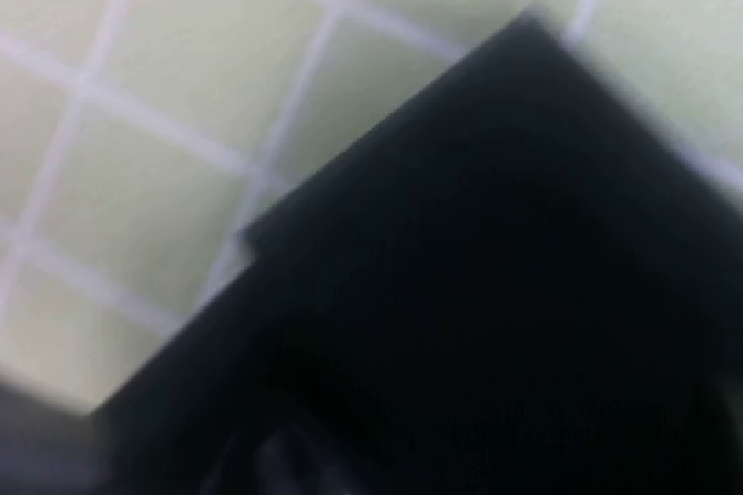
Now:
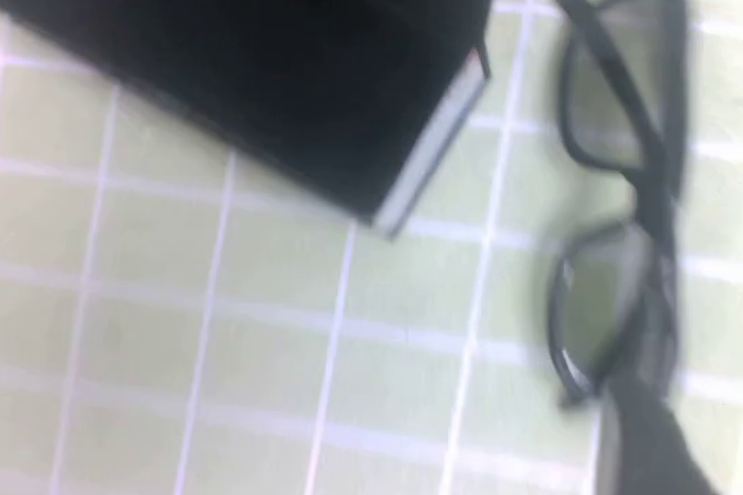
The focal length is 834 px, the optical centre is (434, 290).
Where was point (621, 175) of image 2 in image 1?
out of view
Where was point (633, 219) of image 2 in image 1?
out of view
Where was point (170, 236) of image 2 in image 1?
out of view
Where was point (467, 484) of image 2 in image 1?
out of view
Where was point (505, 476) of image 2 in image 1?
out of view
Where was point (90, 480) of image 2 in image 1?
out of view
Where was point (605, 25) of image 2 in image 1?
out of view
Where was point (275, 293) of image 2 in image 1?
out of view
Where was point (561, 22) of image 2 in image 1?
out of view
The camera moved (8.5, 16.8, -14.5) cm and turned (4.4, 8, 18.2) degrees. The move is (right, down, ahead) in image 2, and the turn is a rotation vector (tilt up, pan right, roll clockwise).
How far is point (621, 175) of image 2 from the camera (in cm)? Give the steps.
Match in image 1: out of view, so can't triangulate
Estimated depth ≈ 29.0 cm
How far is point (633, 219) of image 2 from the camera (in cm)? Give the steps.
Match in image 1: out of view, so can't triangulate
Estimated depth ≈ 28.9 cm
